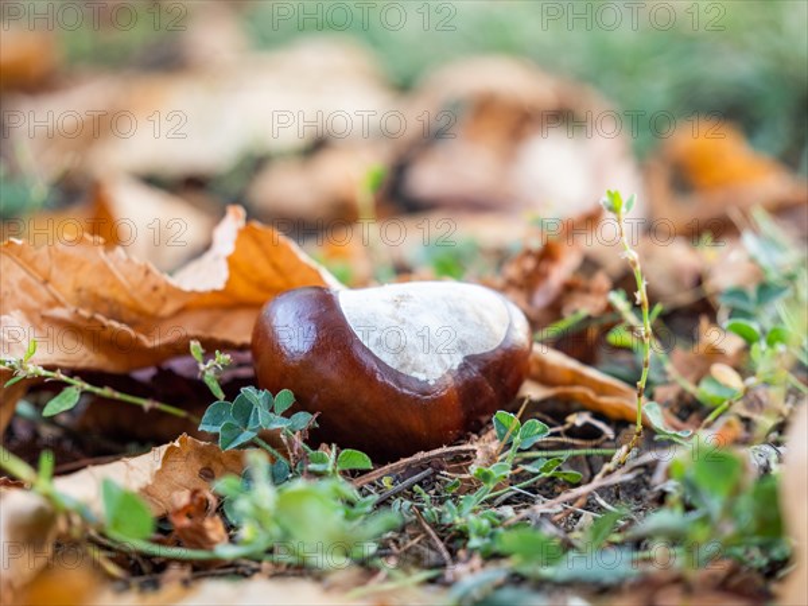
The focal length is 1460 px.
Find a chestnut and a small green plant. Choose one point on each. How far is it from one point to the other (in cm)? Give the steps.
Chestnut: at (395, 360), depth ≈ 18.4 cm
Small green plant: at (643, 303), depth ≈ 18.2 cm
Offset in the image plane ≈ 3.2 cm
Depth offset = 18.4 - 18.2 = 0.2 cm
Distance = √(offset in the image plane² + depth offset²) = √(3.2² + 0.2²) = 3.2 cm
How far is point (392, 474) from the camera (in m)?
0.183
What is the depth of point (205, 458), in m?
0.182
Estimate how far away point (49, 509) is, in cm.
15.9
